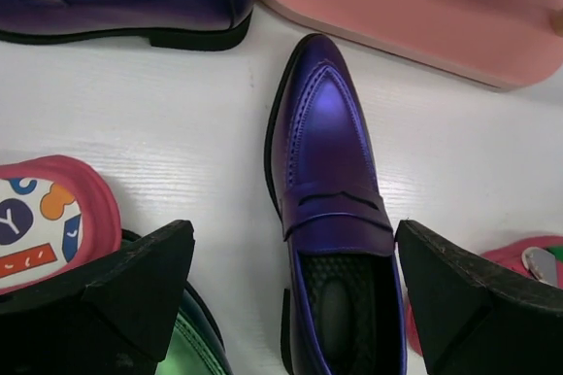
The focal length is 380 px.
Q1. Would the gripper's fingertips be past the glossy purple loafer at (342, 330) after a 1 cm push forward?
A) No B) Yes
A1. A

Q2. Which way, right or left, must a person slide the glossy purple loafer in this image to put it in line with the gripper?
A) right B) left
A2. B

